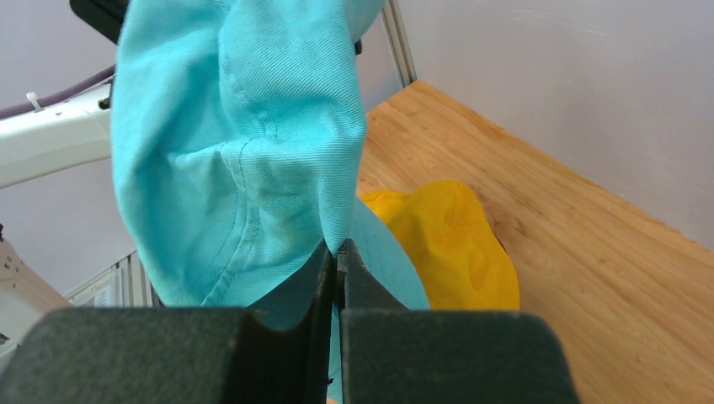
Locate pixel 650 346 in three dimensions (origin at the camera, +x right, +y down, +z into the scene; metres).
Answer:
(0.334, 0.165, 0.404)

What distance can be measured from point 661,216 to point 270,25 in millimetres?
567

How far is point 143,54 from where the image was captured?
5.68 inches

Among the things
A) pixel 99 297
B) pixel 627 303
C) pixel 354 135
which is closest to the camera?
pixel 354 135

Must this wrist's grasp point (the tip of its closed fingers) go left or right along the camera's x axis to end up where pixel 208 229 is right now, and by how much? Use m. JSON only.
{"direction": "left", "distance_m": 0.053}

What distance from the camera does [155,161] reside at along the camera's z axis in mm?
140

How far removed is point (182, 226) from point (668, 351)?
0.51 meters

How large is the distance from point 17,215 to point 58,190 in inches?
3.32

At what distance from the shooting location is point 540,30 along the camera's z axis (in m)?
0.47

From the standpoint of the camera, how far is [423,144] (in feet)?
2.37

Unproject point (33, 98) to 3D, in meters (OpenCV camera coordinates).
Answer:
(-0.289, -0.091, 0.324)

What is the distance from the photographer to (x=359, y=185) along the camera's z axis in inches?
28.08

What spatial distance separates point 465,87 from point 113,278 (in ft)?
2.78

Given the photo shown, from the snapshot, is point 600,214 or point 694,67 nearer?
point 694,67

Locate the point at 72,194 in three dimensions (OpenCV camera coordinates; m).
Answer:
(-0.541, -0.009, 0.690)

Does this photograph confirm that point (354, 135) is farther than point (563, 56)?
No

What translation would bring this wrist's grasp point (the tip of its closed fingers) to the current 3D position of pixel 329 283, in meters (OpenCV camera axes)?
(0.000, 0.003, -0.053)

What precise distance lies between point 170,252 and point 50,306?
455 millimetres

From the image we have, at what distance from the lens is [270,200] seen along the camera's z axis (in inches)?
5.32

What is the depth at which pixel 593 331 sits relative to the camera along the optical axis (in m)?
0.43

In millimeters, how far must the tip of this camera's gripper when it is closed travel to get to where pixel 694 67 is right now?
411

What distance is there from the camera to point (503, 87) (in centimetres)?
60.7

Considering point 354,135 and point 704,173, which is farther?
point 704,173

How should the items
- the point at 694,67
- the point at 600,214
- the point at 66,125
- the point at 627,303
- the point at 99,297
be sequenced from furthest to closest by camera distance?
the point at 99,297
the point at 600,214
the point at 627,303
the point at 694,67
the point at 66,125

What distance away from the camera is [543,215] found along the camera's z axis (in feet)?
1.79

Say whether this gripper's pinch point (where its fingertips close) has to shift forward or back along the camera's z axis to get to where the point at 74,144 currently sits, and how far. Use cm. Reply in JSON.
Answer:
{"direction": "forward", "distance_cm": 17.6}

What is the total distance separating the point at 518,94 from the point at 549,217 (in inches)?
8.04
